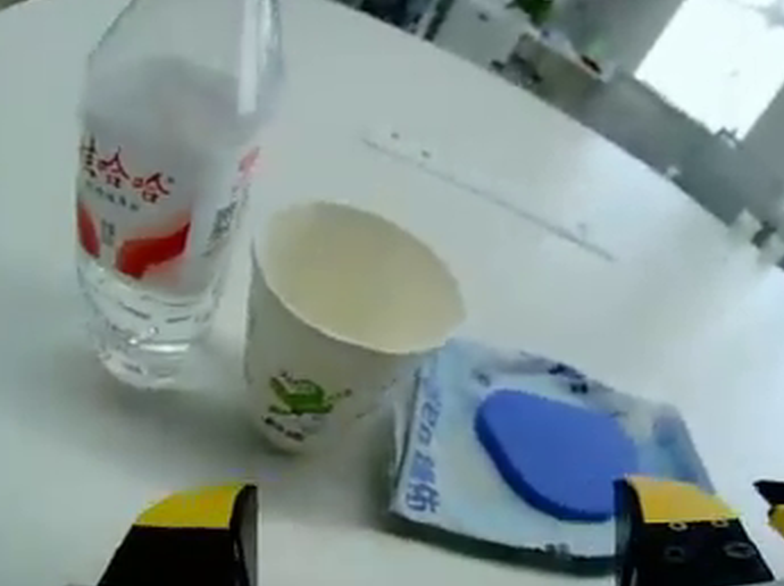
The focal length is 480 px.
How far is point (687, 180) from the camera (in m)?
2.046
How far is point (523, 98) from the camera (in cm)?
89.4
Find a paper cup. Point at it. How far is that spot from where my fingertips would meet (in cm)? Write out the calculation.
Where the fingertips would meet: pixel (410, 467), depth ~ 12.4 cm
Paper cup: pixel (355, 300), depth ~ 18.6 cm
Ahead = object depth - fingertip depth = 18.6 - 12.4 = 6.2 cm
Right of the fingertips ~ -2.2 cm
Down from the fingertips ~ -4.3 cm
Distance = sqrt(ahead**2 + right**2 + down**2) = sqrt(6.2**2 + (-2.2)**2 + (-4.3)**2) = 7.9 cm
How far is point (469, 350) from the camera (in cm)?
25.7
